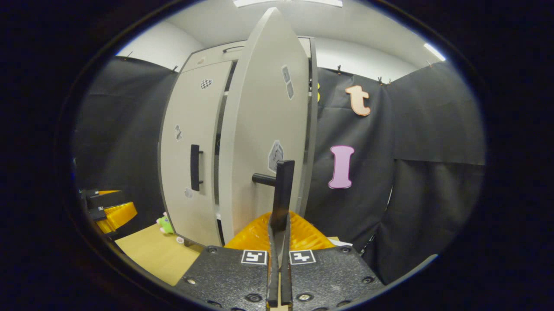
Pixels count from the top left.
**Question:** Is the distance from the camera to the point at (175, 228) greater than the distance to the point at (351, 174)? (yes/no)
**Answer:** no

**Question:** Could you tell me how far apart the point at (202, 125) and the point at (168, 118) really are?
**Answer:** 17.9 cm

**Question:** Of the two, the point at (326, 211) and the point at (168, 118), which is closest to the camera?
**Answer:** the point at (168, 118)

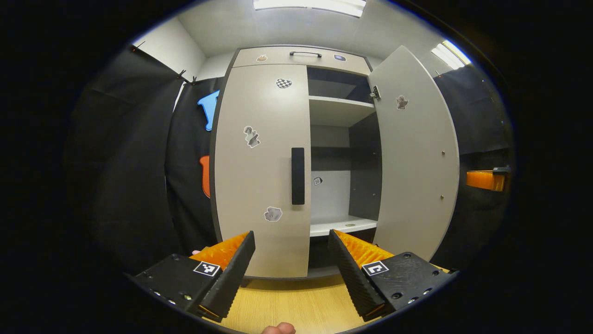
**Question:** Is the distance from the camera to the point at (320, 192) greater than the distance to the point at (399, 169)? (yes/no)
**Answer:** yes

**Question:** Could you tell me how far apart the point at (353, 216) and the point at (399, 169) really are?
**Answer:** 36.7 cm

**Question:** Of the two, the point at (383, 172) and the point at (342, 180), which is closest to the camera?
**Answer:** the point at (383, 172)

